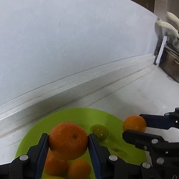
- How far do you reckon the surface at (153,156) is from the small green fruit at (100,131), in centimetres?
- 11.0 centimetres.
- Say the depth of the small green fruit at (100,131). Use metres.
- 0.182 metres.
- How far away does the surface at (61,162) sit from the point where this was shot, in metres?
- 0.129 metres.
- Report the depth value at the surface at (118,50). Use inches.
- 11.8 inches.
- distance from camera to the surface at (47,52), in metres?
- 0.173 metres.
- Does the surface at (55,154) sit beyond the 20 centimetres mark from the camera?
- Nope.
